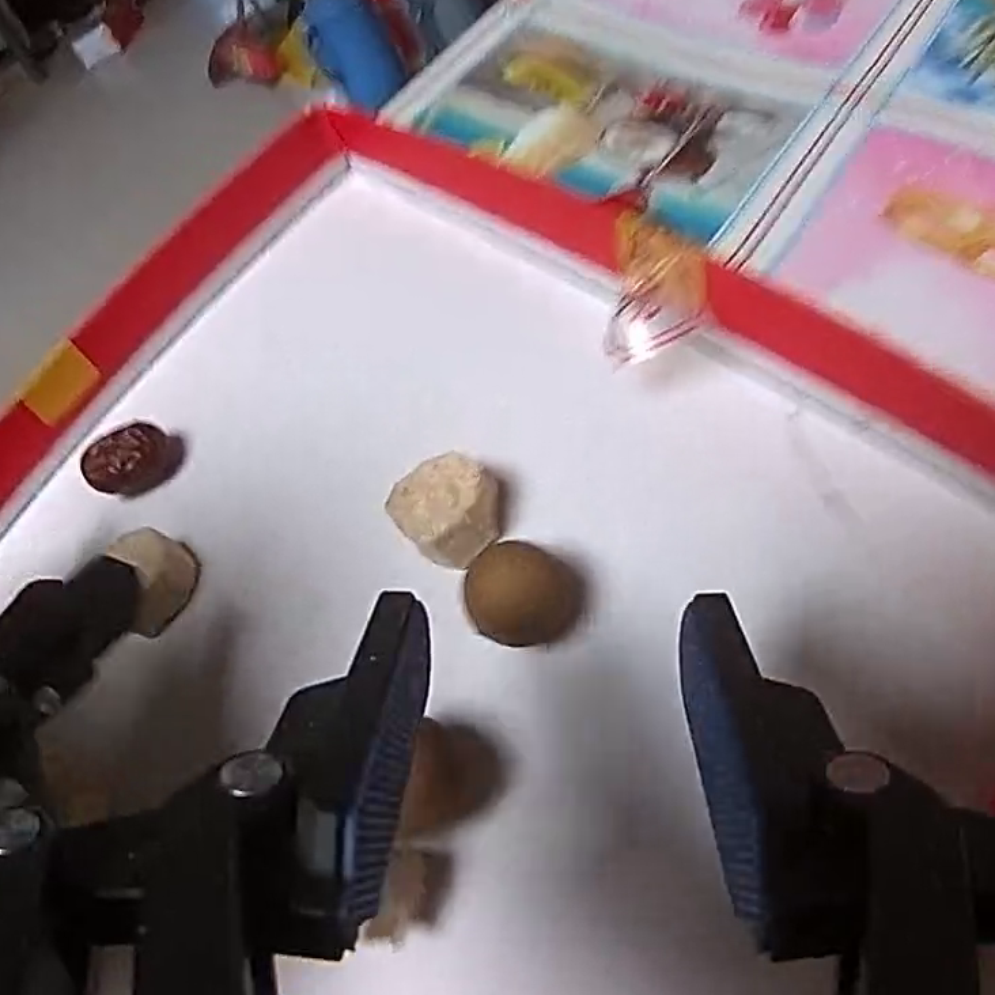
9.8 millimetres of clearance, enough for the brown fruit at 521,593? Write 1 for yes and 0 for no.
0
